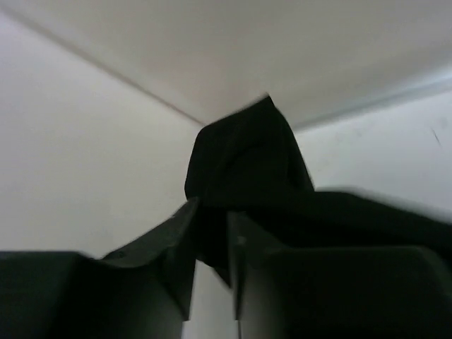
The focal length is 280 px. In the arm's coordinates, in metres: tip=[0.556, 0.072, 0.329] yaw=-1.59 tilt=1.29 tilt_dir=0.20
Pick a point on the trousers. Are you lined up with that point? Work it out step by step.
Trousers: at (244, 166)
Going straight down, the gripper lands at: (211, 204)
Offset right in the image ≈ 0.018 m
Offset up in the image ≈ 0.020 m
Image right, in the arm's axes = (cos(yaw), sin(yaw)) = (cos(-1.59), sin(-1.59)) = (-0.019, -1.000)
Image up, in the arm's axes = (-sin(yaw), cos(yaw)) = (1.000, -0.019)
Move = offset right * image right + offset up * image up = 0.018 * (-0.019, -1.000) + 0.020 * (1.000, -0.019) = (0.020, -0.018) m
Goal = tip + move = (0.556, 0.072) + (0.020, -0.018) = (0.576, 0.054) m
Length of the move = sqrt(0.020^2 + (-0.018)^2) = 0.027 m
Lined up (within 0.02 m)? 0.027 >= 0.02, so no
